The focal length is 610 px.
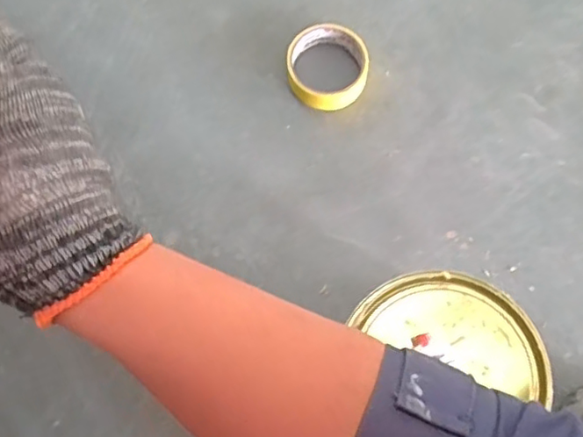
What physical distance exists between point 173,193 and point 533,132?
398mm

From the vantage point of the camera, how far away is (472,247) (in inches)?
24.70

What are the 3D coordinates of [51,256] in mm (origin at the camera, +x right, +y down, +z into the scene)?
(-93, 15, 234)

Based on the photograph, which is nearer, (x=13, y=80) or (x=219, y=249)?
(x=13, y=80)

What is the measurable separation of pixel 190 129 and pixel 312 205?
0.528 ft

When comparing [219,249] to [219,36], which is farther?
[219,36]

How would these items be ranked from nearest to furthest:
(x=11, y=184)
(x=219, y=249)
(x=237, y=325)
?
(x=11, y=184), (x=237, y=325), (x=219, y=249)

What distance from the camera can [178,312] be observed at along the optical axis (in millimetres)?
247

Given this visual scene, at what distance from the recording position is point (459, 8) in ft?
2.341

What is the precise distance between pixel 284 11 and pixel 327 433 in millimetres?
573

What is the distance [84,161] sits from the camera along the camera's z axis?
0.248 meters

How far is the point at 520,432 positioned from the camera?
244 mm

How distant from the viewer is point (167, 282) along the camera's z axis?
9.80 inches

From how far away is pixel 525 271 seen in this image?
2.022 ft

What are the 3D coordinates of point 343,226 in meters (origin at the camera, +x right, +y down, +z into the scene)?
(0.055, 0.009, 0.633)

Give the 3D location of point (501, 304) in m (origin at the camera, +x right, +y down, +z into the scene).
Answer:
(0.166, 0.068, 0.478)

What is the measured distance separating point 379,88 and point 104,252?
494mm

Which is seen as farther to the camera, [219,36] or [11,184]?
[219,36]

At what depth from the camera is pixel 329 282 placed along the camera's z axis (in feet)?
2.035

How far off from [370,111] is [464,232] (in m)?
0.168

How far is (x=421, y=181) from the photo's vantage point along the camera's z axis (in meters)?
0.650

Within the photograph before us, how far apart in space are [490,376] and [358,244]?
21.0 centimetres

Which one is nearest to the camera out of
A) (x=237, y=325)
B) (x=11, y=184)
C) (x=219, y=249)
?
(x=11, y=184)
